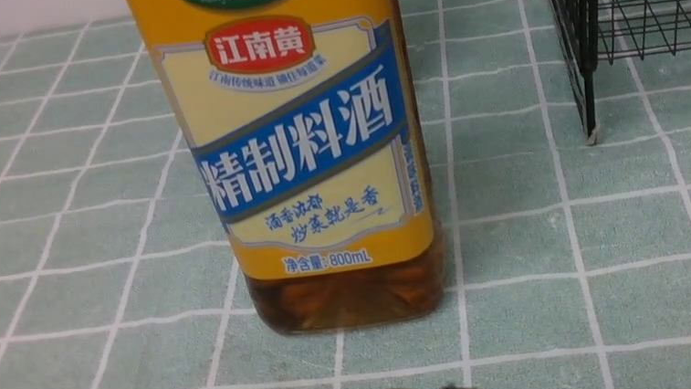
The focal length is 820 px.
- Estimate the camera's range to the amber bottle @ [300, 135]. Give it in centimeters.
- 26.1 cm.
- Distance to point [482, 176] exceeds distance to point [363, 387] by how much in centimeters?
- 8.2 cm.
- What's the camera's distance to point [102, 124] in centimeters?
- 48.6 cm.
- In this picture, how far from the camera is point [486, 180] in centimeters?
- 37.5 cm.
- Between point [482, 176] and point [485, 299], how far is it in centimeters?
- 7.8 cm.
